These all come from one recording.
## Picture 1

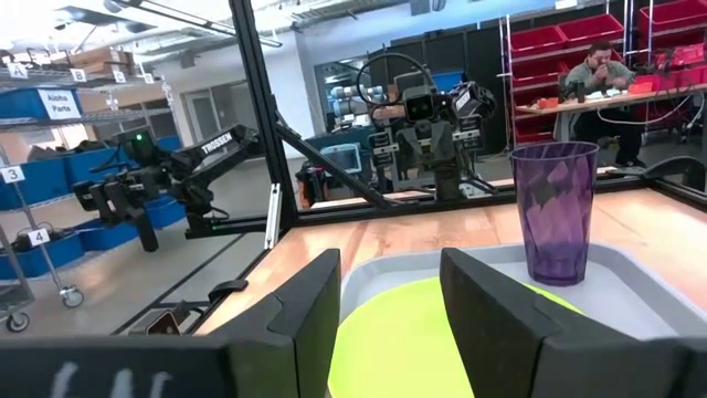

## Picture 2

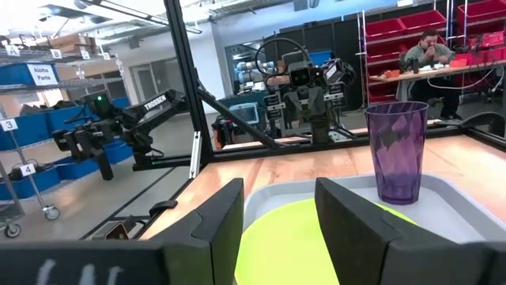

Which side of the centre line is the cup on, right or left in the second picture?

Right.

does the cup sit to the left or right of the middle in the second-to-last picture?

Right.

